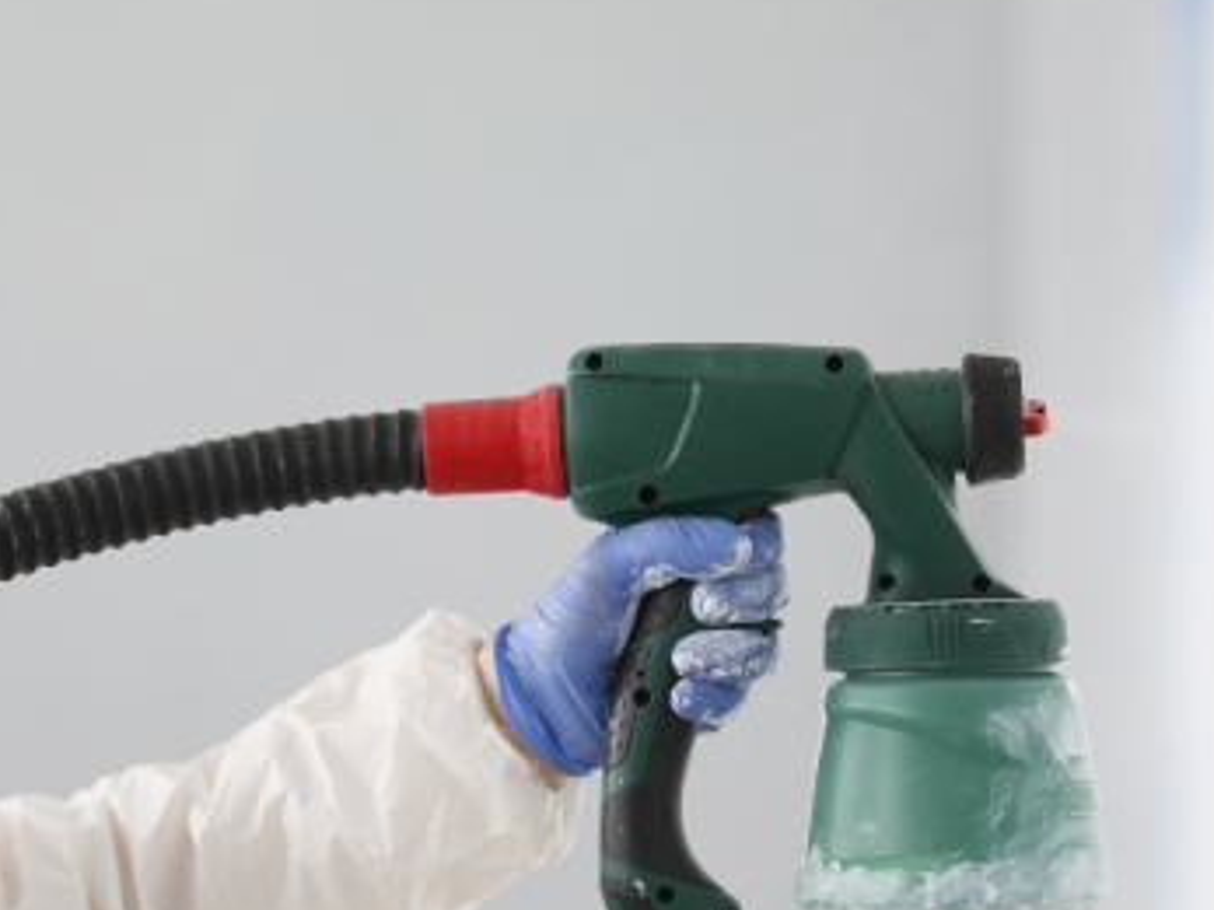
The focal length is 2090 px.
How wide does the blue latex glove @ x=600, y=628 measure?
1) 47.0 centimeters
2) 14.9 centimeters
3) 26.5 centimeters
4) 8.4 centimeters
4
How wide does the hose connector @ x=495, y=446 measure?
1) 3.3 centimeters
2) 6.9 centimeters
1
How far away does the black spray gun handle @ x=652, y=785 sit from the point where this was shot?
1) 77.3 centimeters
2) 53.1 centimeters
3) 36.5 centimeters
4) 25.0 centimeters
1
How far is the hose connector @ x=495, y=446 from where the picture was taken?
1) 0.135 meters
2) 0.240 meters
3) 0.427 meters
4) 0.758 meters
4
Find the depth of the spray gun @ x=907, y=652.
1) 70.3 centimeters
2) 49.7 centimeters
1
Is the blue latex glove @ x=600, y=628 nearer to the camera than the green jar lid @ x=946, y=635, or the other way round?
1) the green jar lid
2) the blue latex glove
1
